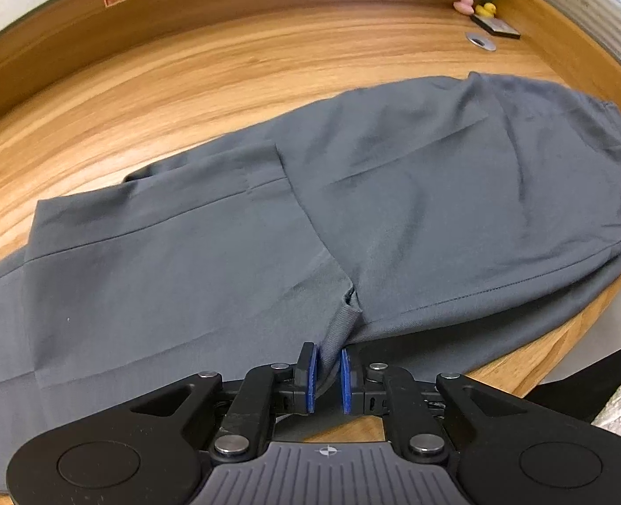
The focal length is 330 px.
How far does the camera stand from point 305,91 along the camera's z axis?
33.3 cm

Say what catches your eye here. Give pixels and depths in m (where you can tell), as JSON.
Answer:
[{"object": "wooden table", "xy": [146, 88], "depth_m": 0.326}, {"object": "raised wooden wall", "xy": [80, 26]}, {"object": "yellow toy duck", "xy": [486, 9], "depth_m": 0.476}, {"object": "metal cable grommet", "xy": [479, 40]}, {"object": "pink toy duck", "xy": [464, 3], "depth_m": 0.470}]

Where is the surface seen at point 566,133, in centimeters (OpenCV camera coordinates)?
(30.8, -15.3, 29.6)

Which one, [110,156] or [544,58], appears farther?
[544,58]

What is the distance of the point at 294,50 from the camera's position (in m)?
0.38

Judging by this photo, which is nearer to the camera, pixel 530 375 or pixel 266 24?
pixel 530 375

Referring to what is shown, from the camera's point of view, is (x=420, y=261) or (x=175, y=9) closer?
(x=420, y=261)

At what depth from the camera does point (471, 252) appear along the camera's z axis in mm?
232

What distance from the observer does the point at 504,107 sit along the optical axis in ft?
0.97

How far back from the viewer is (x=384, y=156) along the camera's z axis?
26.4cm

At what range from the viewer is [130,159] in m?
0.28

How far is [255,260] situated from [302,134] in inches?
4.90

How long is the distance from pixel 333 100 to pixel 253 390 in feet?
0.93

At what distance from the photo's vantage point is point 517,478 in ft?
0.14

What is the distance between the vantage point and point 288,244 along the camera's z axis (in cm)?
23.0

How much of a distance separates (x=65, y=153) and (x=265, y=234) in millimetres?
260

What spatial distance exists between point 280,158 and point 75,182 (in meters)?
0.21

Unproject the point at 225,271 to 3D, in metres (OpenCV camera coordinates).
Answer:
(-0.058, 0.012, 0.219)
